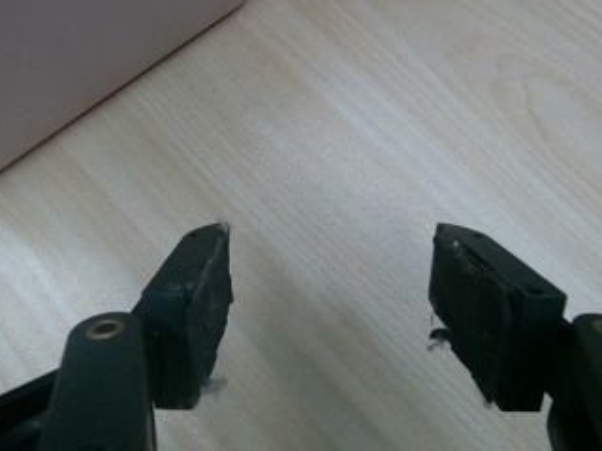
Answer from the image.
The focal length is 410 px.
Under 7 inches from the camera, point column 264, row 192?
yes
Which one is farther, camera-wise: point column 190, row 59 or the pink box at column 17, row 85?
point column 190, row 59
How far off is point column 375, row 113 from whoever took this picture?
approximately 6.0 inches
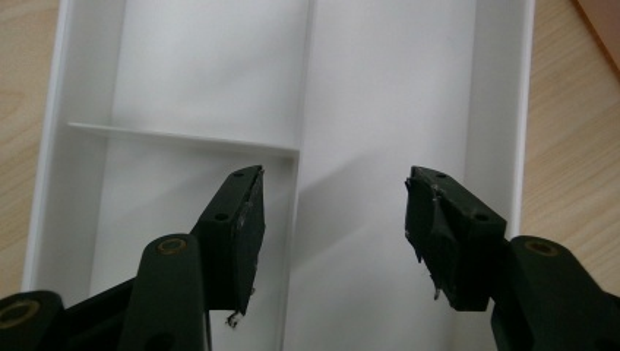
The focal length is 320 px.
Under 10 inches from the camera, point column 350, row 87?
yes
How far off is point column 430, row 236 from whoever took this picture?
approximately 3.2 inches
